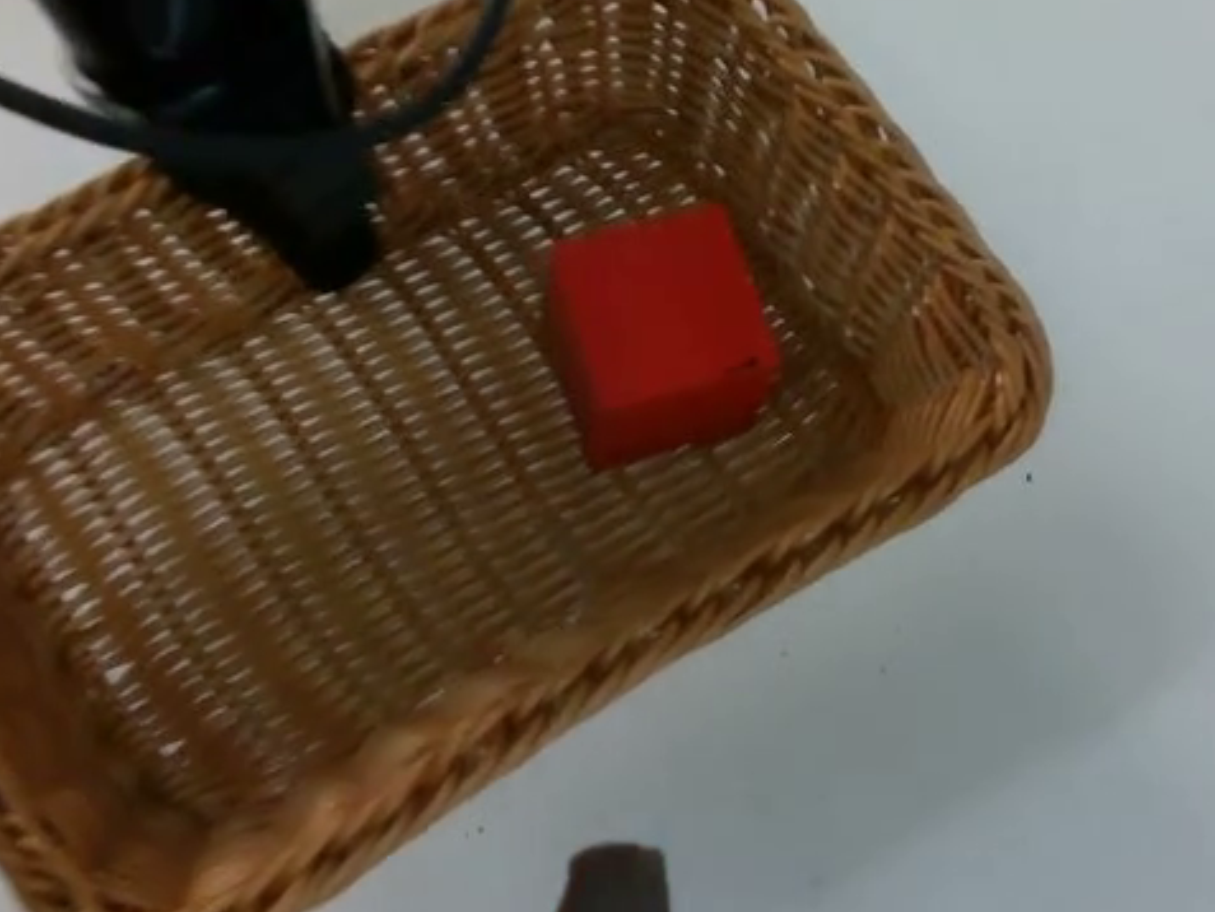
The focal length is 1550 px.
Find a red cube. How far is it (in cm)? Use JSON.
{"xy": [660, 334], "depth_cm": 46.2}
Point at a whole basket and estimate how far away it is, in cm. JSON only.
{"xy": [846, 518], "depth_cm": 40.3}
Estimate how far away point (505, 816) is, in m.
0.480
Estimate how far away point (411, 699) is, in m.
0.480
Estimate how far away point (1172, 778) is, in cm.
49.3
